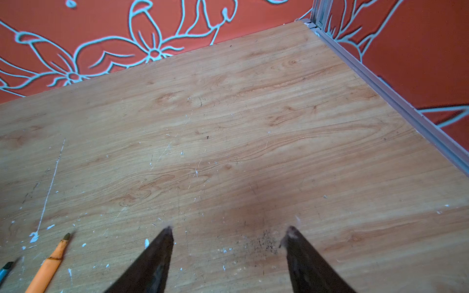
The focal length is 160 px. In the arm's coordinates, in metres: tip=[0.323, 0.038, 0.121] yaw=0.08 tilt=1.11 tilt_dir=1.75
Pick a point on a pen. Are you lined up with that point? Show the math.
Pen: pixel (46, 272)
Where the gripper would land if it went straight down: (245, 251)
Offset right in the image ≈ -0.232 m
Offset up in the image ≈ -0.017 m
Image right, in the arm's axes = (cos(yaw), sin(yaw)) = (cos(0.08), sin(0.08)) = (0.997, 0.080)
Image up, in the arm's axes = (-sin(yaw), cos(yaw)) = (-0.080, 0.997)
Move = offset right × image right + offset up × image up = -0.232 × (0.997, 0.080) + (-0.017) × (-0.080, 0.997) = (-0.230, -0.036) m
New position = tip + move = (0.323, 0.038) + (-0.230, -0.036) = (0.093, 0.002) m
Distance to move = √((-0.230)² + (-0.036)²) = 0.233 m
Lined up (within 0.02 m)? 0.233 ≥ 0.02, so no
